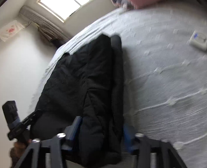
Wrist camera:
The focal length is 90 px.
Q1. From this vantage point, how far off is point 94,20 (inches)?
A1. About 74.0 inches.

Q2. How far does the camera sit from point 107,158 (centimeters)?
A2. About 7.6 centimeters.

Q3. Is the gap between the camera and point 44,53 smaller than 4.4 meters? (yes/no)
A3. Yes.

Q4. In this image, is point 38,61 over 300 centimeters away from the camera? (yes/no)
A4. No.

